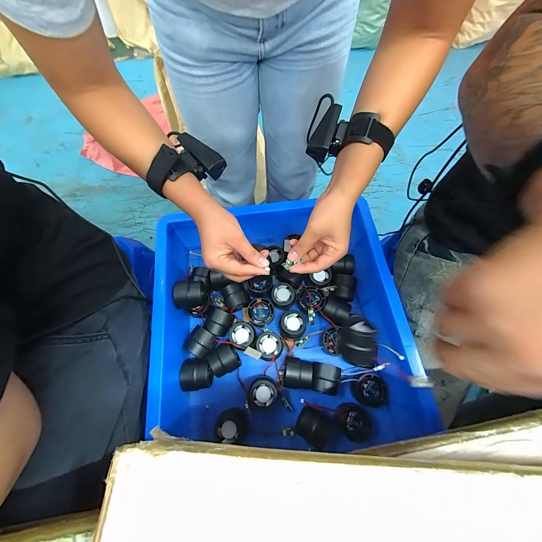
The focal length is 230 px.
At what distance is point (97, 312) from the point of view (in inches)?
13.60

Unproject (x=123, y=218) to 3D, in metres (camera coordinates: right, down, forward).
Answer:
(-0.745, -0.265, 1.177)

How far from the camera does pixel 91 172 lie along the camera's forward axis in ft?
4.170

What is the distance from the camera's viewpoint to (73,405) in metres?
0.283

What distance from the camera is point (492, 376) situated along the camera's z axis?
0.494 ft

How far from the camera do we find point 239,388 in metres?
0.443

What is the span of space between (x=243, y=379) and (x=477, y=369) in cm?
37.4

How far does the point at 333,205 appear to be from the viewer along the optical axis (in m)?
0.292

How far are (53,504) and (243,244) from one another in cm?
34.6

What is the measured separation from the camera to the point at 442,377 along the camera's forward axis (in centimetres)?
40.3

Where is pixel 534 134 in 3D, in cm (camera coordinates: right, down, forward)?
(17.9, -9.3, 15.8)

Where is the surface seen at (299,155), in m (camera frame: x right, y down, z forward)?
(0.066, -0.268, 0.542)

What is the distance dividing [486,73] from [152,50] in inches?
34.20

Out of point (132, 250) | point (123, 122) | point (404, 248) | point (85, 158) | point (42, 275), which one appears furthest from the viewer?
point (85, 158)

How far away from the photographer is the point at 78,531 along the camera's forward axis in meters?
0.178

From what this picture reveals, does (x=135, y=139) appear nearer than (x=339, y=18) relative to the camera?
Yes

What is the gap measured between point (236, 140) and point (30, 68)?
222.9cm

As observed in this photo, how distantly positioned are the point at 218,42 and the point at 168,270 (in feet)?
1.228

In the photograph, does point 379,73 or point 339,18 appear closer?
point 379,73

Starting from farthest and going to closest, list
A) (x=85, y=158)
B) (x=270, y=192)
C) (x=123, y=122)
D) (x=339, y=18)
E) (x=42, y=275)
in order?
(x=85, y=158) → (x=270, y=192) → (x=339, y=18) → (x=42, y=275) → (x=123, y=122)

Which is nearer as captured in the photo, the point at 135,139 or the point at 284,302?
the point at 135,139

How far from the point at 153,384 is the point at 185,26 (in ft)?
1.777

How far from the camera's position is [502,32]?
0.218m
